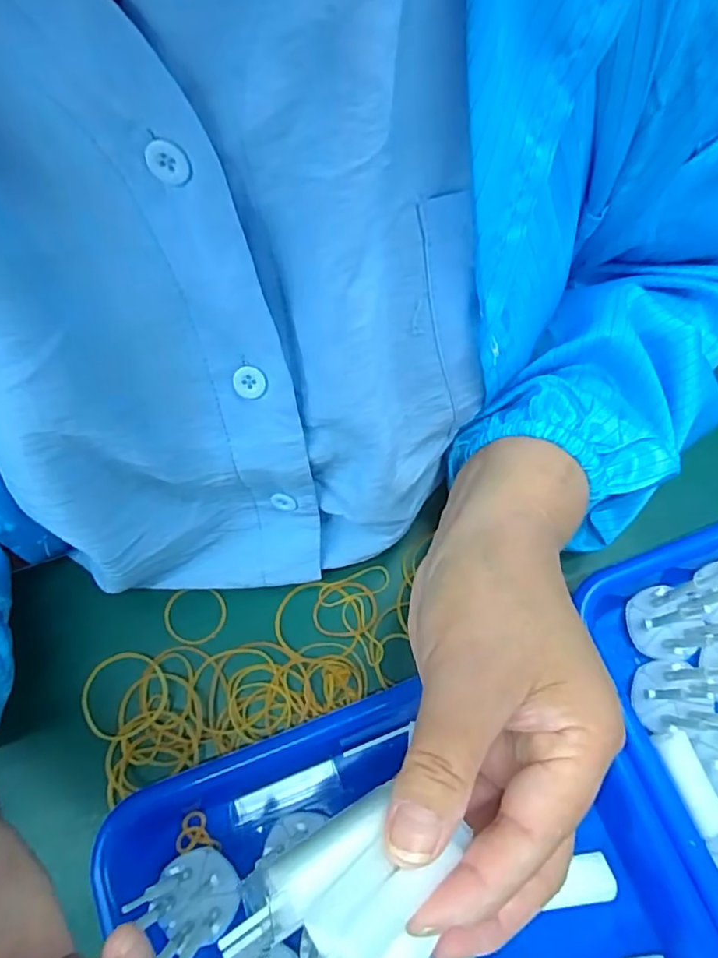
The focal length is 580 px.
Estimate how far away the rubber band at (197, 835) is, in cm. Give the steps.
Opposite edges: (197, 810), (197, 849)
Physical span ≈ 1.9 cm
Apparent span = 849 - 810 = 39 px
Depth = focal length · physical span / apparent span = 580 · 1.9 / 39 = 28.3 cm
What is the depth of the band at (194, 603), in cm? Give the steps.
Opposite edges: (163, 618), (227, 618)
Physical span ≈ 3.6 cm
Apparent span = 227 - 163 = 64 px
Depth = focal length · physical span / apparent span = 580 · 3.6 / 64 = 32.6 cm
